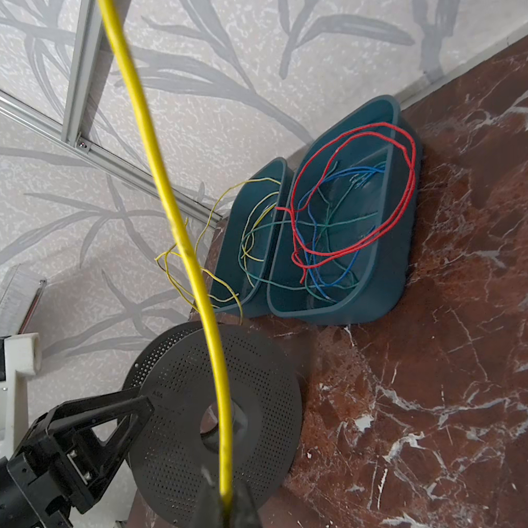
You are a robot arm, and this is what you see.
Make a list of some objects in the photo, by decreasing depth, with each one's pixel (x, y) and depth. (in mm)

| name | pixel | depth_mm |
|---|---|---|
| teal plastic bin | [253, 199] | 662 |
| red wire | [305, 258] | 474 |
| black perforated spool | [168, 461] | 342 |
| teal plastic bin | [379, 269] | 326 |

